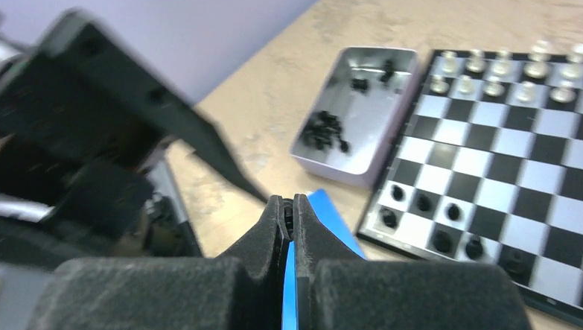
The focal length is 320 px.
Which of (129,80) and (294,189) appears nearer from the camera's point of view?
(129,80)

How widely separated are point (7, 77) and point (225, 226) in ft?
1.238

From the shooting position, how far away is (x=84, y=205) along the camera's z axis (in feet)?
0.573

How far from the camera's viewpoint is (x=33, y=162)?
158mm

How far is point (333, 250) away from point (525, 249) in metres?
0.308

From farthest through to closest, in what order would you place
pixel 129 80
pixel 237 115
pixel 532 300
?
pixel 237 115, pixel 532 300, pixel 129 80

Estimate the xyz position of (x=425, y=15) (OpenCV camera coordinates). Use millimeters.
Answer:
(210, -234, 503)

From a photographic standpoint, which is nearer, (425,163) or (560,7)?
(425,163)

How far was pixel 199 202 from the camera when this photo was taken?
533mm

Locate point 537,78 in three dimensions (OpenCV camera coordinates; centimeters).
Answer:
(28.2, -9.9, 36.6)

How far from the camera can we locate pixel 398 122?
413 millimetres

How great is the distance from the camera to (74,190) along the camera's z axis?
16.7 cm

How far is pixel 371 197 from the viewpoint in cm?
39.1

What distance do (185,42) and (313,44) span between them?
0.236 meters

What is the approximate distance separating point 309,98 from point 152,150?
370 mm

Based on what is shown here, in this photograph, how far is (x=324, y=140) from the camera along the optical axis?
467 mm

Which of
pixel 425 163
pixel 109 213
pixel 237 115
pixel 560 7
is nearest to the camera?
pixel 109 213

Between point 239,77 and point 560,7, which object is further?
point 239,77

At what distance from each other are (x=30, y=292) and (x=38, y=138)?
0.653 m

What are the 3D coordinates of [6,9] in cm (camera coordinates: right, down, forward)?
(-39.7, -21.7, 44.9)

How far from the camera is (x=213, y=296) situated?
32 millimetres

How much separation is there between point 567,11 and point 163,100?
0.506 meters

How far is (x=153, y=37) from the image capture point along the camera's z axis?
0.565m
